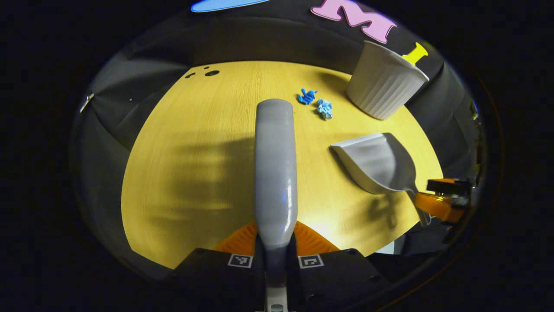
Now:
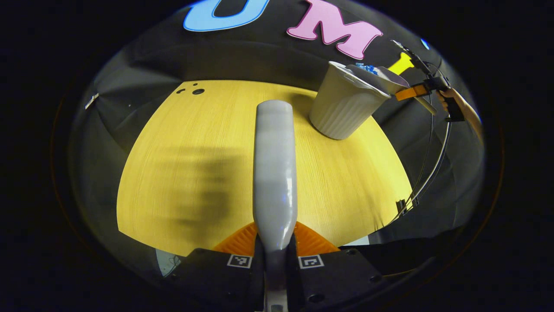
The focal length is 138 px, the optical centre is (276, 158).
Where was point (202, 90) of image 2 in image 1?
[217, 71]
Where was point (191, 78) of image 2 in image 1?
[201, 63]
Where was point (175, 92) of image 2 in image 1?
[184, 77]
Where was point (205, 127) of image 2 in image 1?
[224, 101]
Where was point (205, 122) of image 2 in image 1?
[223, 97]
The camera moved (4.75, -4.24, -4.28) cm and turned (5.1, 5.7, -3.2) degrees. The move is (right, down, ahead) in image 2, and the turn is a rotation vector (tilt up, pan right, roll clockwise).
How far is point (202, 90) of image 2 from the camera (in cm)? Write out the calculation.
Match in image 1: (217, 71)
Lens distortion: too large to triangulate
Estimated depth ≈ 44.1 cm
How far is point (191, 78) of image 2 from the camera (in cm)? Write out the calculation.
Match in image 1: (201, 63)
Lens distortion: too large to triangulate
Estimated depth ≈ 45.1 cm
